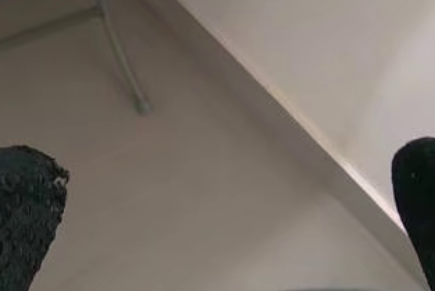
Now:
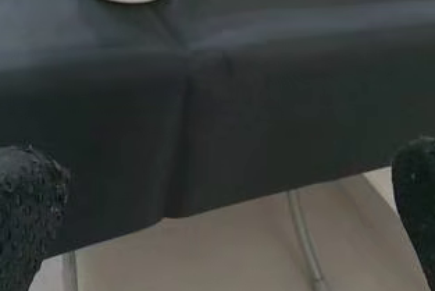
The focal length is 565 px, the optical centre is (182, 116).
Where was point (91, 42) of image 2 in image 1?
out of view
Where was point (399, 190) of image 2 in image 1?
on the gripper
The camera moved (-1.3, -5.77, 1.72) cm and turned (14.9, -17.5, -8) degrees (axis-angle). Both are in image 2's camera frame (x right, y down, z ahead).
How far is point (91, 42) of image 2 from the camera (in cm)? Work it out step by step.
Same point in image 1: out of view, so can't triangulate
Depth ≈ 24.5 cm
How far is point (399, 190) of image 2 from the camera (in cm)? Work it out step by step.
Same point in image 1: it moves with the camera, so can't triangulate
Depth ≈ 9.9 cm
